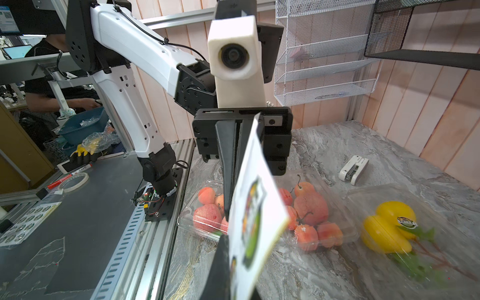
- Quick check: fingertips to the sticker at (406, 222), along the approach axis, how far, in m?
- About 0.143 metres.
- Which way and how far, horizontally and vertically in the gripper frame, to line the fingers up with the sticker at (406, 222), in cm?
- Right 29.9 centimetres, down 14.6 centimetres.
